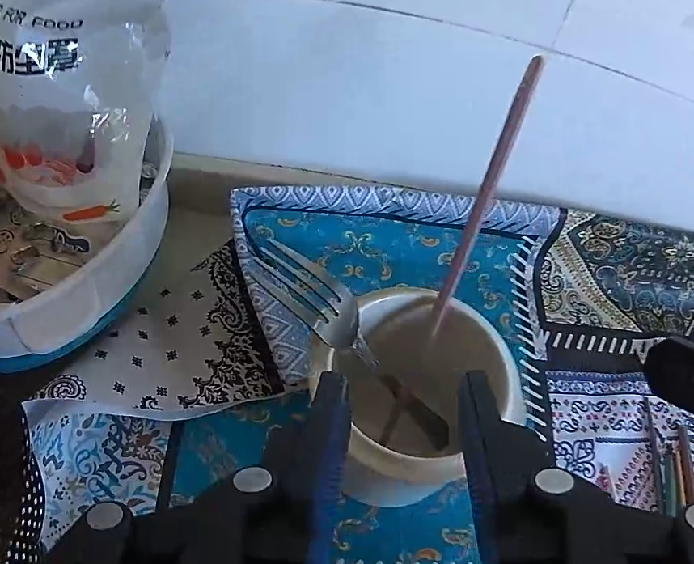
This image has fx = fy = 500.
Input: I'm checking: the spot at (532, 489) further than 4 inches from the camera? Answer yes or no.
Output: no
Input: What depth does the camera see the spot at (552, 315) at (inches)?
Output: 13.7 inches
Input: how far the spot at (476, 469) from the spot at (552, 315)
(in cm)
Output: 29.1 centimetres
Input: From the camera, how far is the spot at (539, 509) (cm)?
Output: 7.1 centimetres
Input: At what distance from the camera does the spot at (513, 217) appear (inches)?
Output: 12.9 inches
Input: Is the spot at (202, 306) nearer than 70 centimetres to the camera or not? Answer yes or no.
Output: yes
